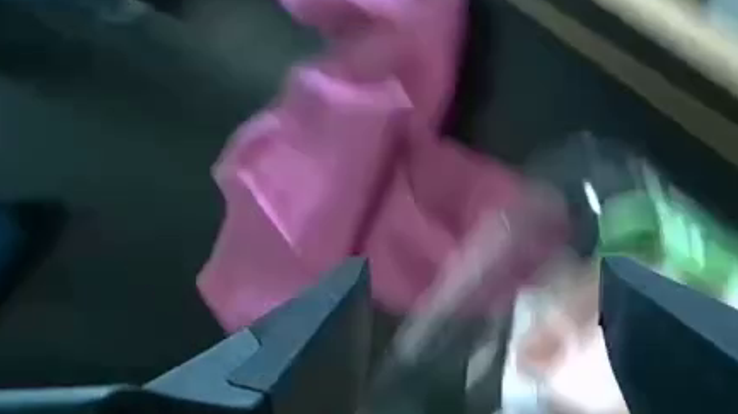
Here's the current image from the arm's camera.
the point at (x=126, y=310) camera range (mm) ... 450
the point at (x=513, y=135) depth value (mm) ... 314
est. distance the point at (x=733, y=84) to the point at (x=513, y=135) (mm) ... 116
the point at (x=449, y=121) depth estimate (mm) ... 333
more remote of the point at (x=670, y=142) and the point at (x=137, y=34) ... point at (x=137, y=34)
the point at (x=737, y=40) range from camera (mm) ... 253
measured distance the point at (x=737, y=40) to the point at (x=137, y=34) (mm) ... 435
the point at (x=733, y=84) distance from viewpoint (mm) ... 252
